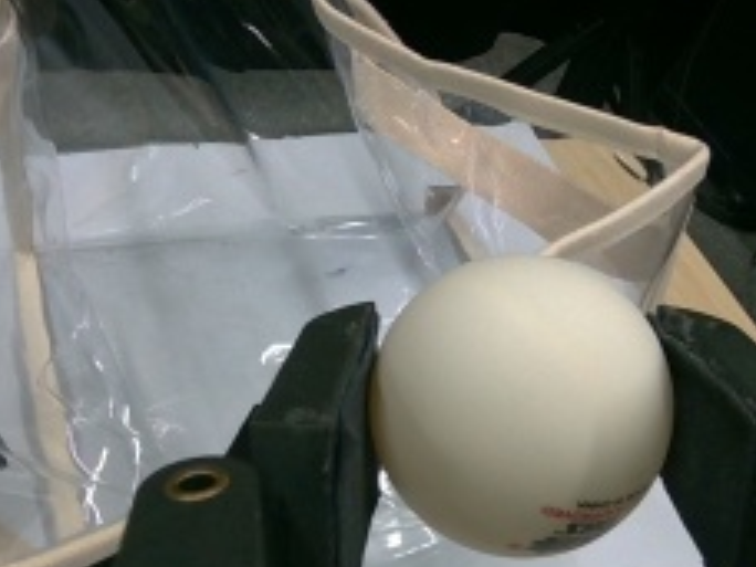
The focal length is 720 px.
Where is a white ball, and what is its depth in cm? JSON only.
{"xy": [518, 406], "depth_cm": 8.2}
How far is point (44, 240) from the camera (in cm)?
36.1
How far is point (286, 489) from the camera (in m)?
0.073
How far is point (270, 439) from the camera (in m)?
0.072
